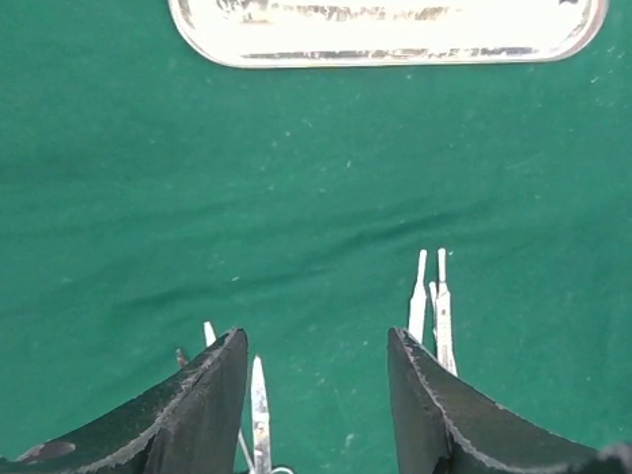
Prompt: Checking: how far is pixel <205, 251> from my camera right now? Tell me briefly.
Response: The camera is separated from pixel <205, 251> by 12.2 in.

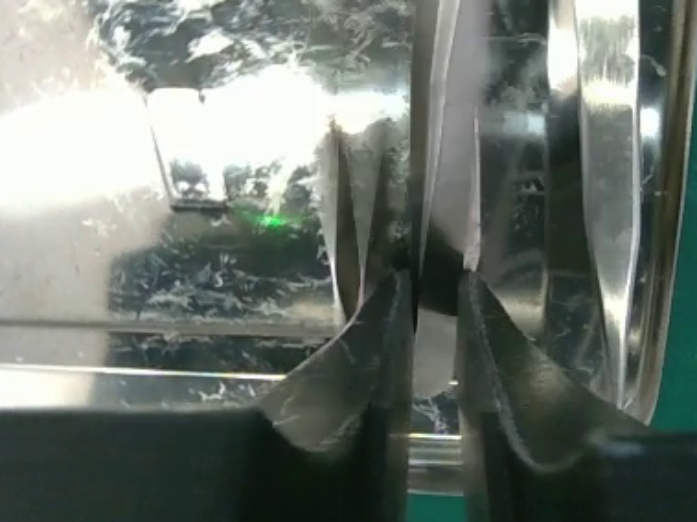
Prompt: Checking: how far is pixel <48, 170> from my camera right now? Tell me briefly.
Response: The camera is separated from pixel <48, 170> by 6.2 in.

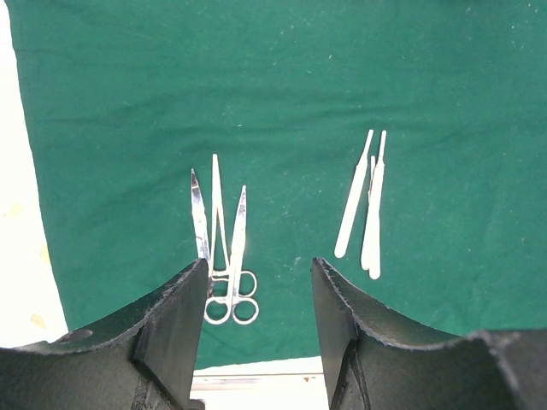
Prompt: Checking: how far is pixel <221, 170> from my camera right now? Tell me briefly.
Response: The camera is separated from pixel <221, 170> by 11.6 in.

